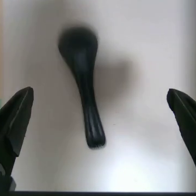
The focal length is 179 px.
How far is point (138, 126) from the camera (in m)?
0.23
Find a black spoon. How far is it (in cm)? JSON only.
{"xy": [85, 87], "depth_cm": 21.6}
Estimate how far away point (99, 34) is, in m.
0.23
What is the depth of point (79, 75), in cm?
21.5
